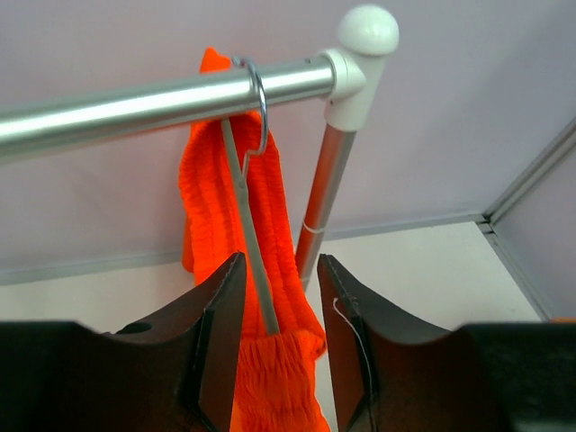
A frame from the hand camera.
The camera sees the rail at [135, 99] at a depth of 5 inches.
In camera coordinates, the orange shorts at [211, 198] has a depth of 11 inches.
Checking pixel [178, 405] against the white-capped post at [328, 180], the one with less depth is pixel [178, 405].
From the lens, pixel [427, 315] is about 26 inches away.
